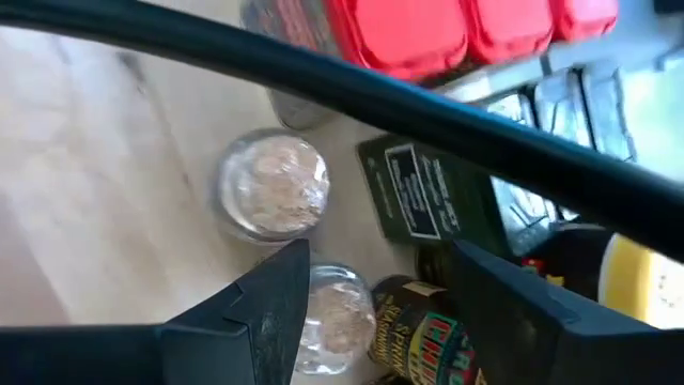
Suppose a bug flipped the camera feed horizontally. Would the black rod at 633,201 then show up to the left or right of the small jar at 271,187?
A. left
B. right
A
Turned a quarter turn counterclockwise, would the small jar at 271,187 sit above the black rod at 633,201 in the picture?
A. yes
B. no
B
